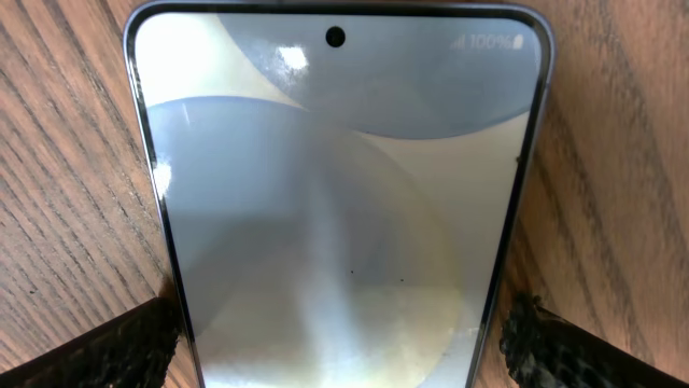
### How far does the phone seen at (338, 116) sit from the gripper fingertips? I need it in cm. Round it.
5cm

